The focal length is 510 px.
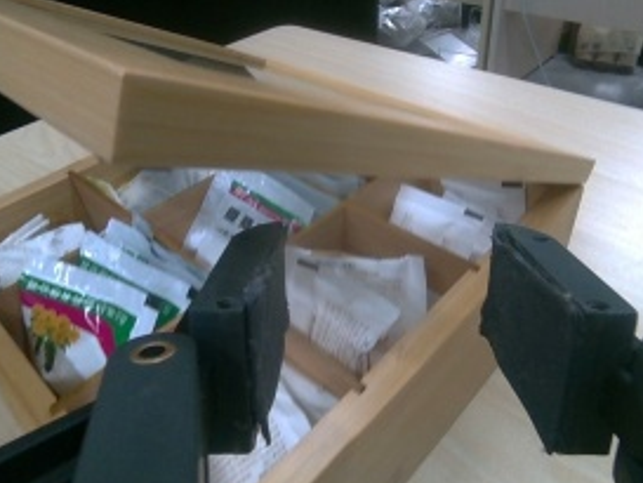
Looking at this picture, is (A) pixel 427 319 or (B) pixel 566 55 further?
(B) pixel 566 55

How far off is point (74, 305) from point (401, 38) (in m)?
2.282

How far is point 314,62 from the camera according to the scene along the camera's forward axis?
0.565m

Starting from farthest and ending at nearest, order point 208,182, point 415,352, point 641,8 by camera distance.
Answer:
point 641,8, point 208,182, point 415,352

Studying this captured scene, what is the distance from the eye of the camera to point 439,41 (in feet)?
6.893

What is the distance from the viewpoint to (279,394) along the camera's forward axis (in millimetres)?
184

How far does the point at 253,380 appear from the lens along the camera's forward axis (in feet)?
0.243

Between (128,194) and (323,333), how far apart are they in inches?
6.09

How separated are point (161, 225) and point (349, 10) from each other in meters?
1.268

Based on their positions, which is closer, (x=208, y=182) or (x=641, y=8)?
(x=208, y=182)

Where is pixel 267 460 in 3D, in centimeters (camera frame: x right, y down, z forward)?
(-1.8, 7.4, 17.7)

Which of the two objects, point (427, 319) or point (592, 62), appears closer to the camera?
point (427, 319)

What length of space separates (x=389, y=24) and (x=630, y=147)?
6.767 feet

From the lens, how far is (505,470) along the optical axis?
0.214 meters

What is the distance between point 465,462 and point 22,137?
473mm

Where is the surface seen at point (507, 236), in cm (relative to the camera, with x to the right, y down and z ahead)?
(3.4, -0.1, 9.3)

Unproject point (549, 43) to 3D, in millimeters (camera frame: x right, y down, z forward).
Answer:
(893, -773, 1936)

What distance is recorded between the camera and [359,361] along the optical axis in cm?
18.9

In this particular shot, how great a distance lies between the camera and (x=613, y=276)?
288mm

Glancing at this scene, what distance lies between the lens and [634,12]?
1.372 meters

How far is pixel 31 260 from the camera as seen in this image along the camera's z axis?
21.7 cm

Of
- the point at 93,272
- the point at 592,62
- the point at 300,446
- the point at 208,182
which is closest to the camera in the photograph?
the point at 300,446

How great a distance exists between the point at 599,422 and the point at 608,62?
226.3cm
